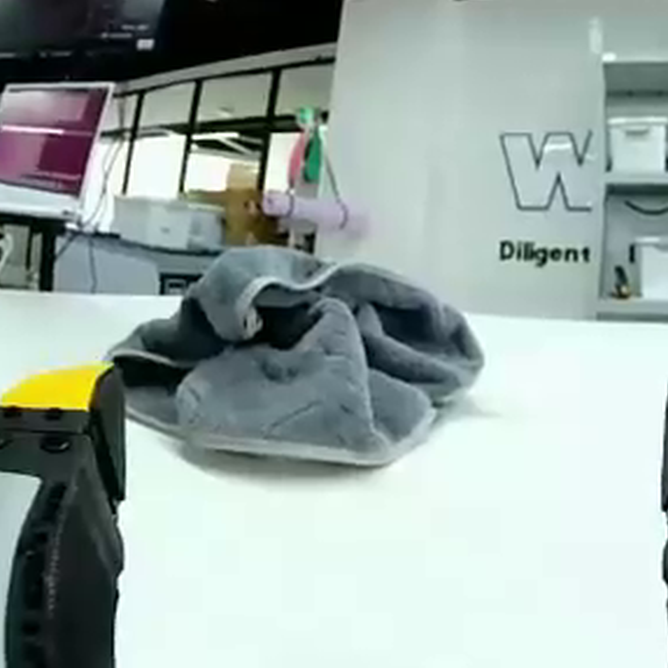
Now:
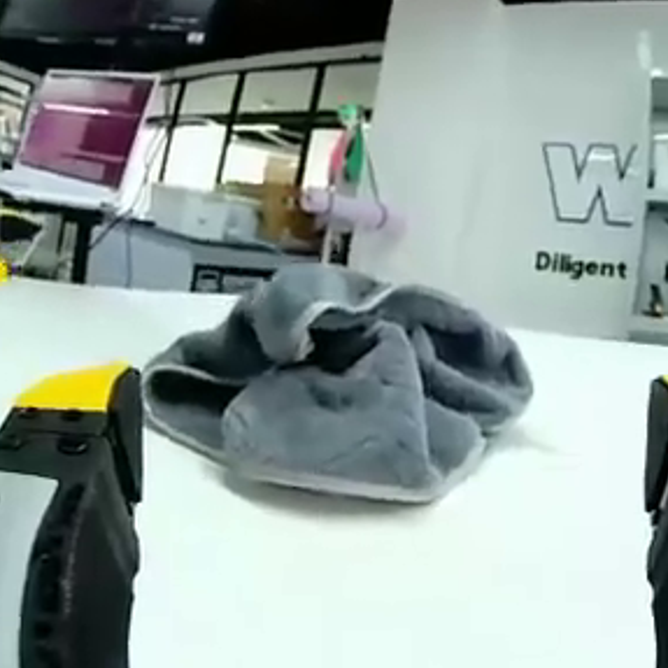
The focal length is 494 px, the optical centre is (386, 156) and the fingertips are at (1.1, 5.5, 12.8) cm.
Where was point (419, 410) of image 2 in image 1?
[361, 377]
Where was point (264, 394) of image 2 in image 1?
[216, 371]
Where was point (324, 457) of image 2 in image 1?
[269, 422]
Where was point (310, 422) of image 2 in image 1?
[258, 393]
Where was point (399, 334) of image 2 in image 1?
[342, 308]
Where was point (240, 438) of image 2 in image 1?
[193, 411]
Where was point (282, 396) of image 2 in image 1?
[233, 372]
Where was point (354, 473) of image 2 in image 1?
[298, 436]
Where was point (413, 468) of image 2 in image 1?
[356, 431]
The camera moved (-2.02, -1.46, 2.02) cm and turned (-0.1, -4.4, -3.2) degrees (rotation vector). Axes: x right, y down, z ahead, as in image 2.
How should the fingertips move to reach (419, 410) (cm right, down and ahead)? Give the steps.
In image 1: (361, 377)
Lens distortion: too large to triangulate
Estimated depth: about 26.2 cm
Right of the camera: about 1.9 cm
Down from the camera: about 14.9 cm
Offset = (right, down, depth) - fingertips = (1.9, 14.9, 26.2) - (1.1, 5.5, 12.8) = (0.8, 9.4, 13.4) cm
Is that point where the fingertips would close? no
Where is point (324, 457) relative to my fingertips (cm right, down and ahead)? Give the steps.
In image 1: (269, 422)
Lens distortion: too large to triangulate
Estimated depth: about 22.3 cm
Right of the camera: about -3.2 cm
Down from the camera: about 15.8 cm
Offset = (right, down, depth) - fingertips = (-3.2, 15.8, 22.3) - (1.1, 5.5, 12.8) = (-4.3, 10.3, 9.5) cm
Is that point where the fingertips would close? no
